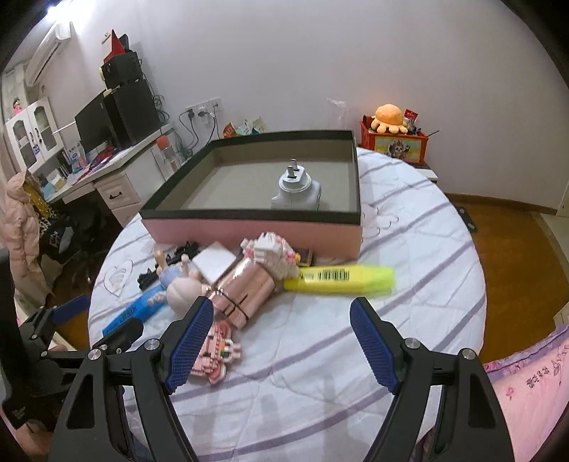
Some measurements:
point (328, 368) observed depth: 14.7 centimetres
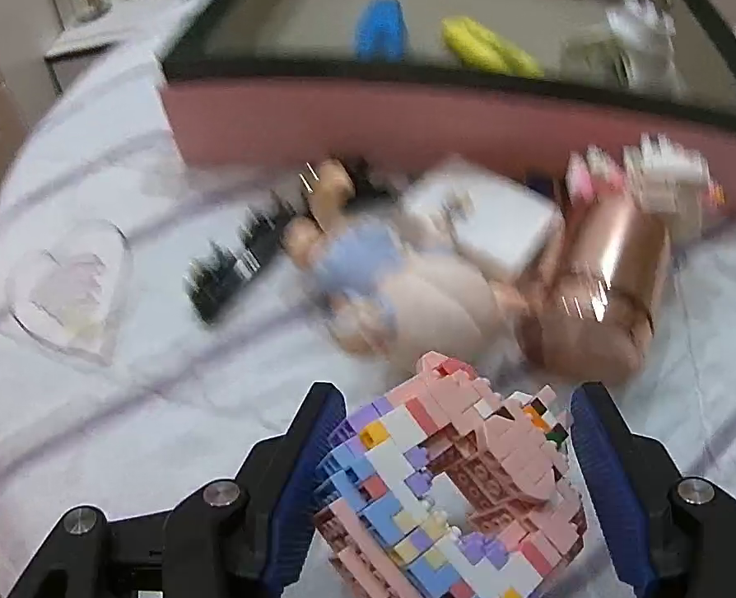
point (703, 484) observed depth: 6.7 centimetres
